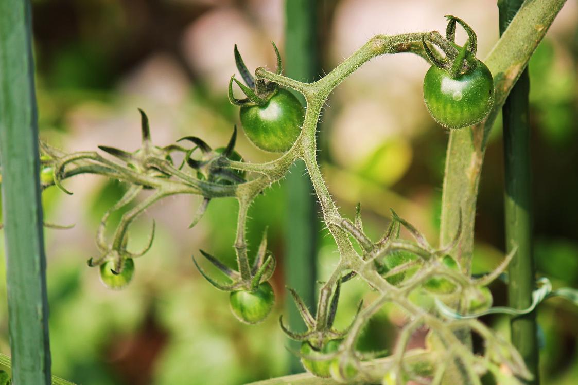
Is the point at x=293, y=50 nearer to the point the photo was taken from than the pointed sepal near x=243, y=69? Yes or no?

No

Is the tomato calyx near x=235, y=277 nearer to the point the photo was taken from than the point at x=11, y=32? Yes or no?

No

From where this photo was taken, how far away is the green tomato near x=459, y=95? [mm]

Looks like 283 millimeters.

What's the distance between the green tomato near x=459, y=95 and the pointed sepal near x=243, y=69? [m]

roughly 0.062 meters

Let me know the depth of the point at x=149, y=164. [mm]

Approximately 316 millimeters.

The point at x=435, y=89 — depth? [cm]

Approximately 28.7 centimeters.

